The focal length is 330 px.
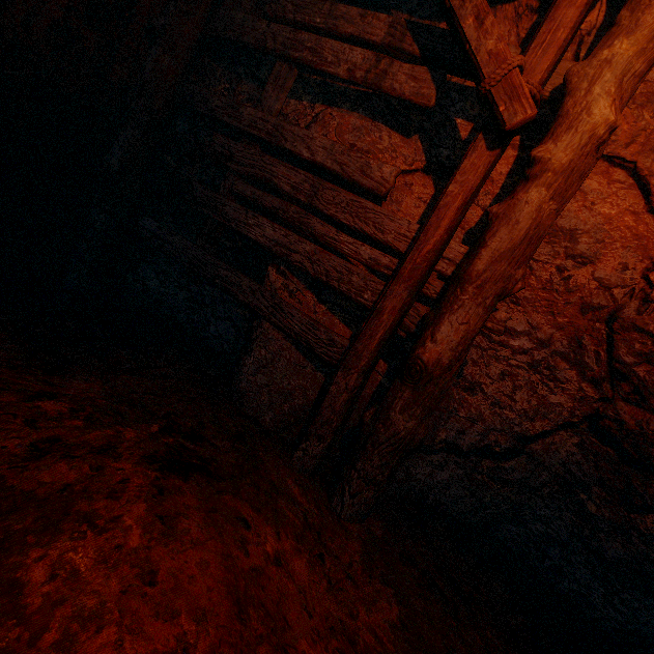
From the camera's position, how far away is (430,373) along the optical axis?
6.86ft

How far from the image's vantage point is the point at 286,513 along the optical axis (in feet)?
6.78

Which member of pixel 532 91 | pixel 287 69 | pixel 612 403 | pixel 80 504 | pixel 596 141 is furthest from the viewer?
pixel 287 69

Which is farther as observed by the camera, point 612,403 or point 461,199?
point 612,403

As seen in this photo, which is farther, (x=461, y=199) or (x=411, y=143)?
(x=411, y=143)

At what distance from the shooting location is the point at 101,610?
1126 mm

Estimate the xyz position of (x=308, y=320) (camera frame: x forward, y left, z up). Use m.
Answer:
(2.74, 0.15, 0.05)

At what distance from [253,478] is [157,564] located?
854 millimetres

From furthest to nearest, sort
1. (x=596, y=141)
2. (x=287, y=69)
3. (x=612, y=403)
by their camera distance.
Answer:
(x=287, y=69), (x=612, y=403), (x=596, y=141)

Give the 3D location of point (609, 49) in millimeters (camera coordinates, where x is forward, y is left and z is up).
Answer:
(1854, -1590, 1560)

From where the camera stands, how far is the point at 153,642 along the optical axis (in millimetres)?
1120

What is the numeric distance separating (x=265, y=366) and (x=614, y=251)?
9.16ft

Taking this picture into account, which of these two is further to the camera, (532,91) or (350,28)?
(350,28)

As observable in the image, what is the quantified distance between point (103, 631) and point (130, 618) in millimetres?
81

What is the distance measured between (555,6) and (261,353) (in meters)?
3.01

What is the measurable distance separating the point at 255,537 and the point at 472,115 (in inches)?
131

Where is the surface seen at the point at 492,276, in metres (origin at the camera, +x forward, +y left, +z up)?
(2.02, -1.01, 0.31)

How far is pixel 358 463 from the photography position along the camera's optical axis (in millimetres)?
2330

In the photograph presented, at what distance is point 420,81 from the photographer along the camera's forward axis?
2.43 meters

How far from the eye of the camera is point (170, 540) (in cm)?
143

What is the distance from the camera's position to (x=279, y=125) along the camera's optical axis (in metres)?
2.85

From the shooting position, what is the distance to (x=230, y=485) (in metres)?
1.99

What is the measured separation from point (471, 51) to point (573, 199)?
131cm
